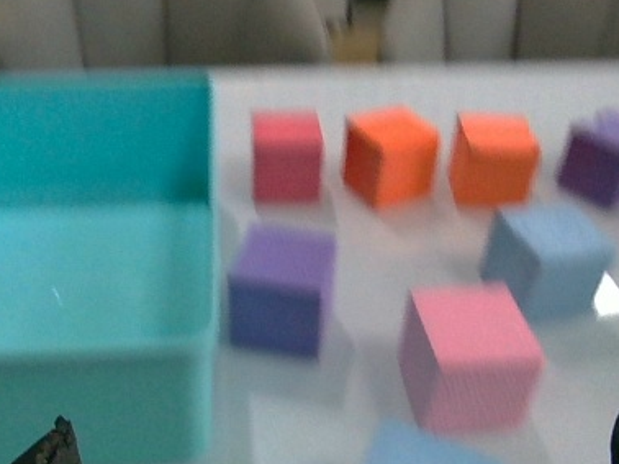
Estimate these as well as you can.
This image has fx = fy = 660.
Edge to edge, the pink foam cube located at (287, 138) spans two inches.
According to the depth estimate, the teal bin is eighteen inches from the camera.
